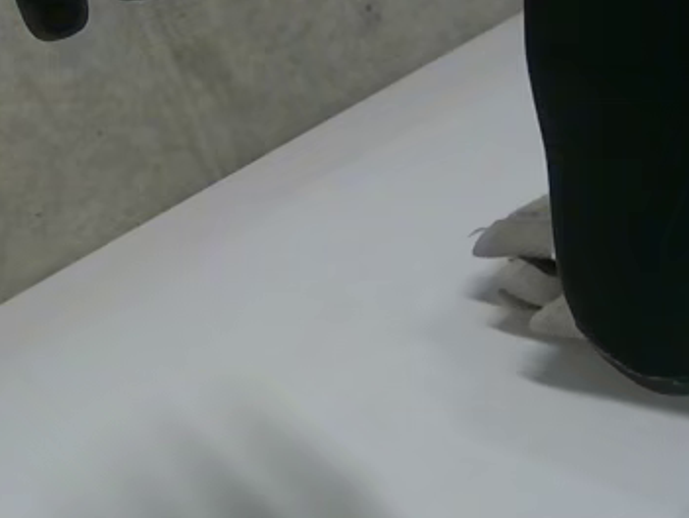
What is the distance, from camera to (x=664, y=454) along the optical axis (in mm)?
216

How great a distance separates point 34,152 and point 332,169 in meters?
0.250

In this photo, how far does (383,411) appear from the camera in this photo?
278mm

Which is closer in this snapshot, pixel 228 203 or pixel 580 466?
pixel 580 466

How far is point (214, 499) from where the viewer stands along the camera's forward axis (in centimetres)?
26.7

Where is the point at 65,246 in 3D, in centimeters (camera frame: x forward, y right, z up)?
(63.5, -23.7, 1.1)

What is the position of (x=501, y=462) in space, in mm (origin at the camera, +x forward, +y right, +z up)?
(235, 45, -59)

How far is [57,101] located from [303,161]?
21.0 centimetres

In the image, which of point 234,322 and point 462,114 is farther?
point 462,114

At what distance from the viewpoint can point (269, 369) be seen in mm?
337

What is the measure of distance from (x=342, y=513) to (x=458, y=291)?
0.124m

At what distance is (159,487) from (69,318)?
24.8 centimetres

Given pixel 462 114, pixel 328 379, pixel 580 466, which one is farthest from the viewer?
pixel 462 114

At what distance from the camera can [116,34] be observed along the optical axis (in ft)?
2.060

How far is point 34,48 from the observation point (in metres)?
0.596

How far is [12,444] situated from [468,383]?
22.5cm

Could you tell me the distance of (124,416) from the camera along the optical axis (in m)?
0.347

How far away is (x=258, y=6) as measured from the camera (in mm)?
689

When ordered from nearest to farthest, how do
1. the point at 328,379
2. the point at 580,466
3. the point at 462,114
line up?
the point at 580,466 → the point at 328,379 → the point at 462,114

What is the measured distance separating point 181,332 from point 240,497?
0.158 m

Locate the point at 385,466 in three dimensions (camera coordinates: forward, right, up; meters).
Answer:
(0.252, 0.013, -0.066)

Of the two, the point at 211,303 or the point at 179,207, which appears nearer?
the point at 211,303

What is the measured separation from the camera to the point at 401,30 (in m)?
0.770
